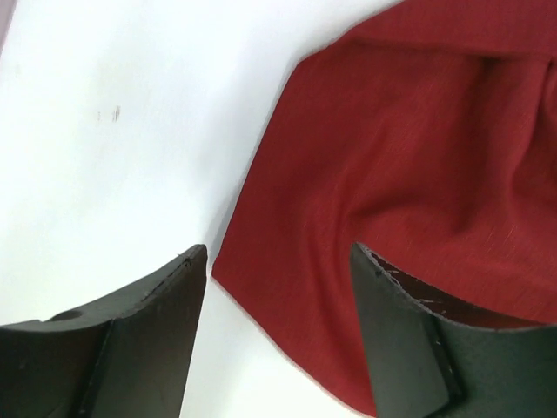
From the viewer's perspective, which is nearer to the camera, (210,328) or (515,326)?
(515,326)

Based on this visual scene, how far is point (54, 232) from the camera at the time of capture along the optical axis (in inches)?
10.54

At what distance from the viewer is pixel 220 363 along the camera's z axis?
26.6 cm

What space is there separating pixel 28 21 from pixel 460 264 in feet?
1.250

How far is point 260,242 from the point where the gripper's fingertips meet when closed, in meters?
0.112

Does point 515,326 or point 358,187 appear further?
point 358,187

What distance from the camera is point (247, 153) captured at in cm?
25.9

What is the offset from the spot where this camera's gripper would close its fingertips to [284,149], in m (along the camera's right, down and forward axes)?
(0.004, -0.064, 0.106)

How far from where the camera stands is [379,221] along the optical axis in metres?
0.255

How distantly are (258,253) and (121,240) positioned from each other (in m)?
0.108

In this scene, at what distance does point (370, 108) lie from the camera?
252 millimetres

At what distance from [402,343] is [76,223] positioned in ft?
0.870

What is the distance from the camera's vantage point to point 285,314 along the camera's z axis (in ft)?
0.857

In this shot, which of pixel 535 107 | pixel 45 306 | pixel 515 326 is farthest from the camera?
pixel 45 306

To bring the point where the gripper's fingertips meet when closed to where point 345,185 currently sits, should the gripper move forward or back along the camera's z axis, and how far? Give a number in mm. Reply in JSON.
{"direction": "forward", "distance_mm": 105}

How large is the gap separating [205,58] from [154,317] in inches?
8.76

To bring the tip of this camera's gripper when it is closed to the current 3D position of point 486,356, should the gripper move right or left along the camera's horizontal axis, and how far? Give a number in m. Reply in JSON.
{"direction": "right", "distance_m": 0.034}

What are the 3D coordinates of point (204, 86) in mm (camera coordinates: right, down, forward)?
(-59, -95, 258)

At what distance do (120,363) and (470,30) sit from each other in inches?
11.63

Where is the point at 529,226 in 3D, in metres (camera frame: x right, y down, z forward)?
(0.184, 0.011, 0.249)

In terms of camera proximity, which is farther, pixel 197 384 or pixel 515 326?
pixel 197 384

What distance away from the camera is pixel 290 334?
26.1 cm

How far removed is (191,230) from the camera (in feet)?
0.862

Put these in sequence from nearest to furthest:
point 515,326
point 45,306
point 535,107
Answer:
point 515,326, point 535,107, point 45,306

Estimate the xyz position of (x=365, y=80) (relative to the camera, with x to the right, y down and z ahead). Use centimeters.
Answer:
(6.3, -9.7, 25.1)

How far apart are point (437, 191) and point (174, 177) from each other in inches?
7.83

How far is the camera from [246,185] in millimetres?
255
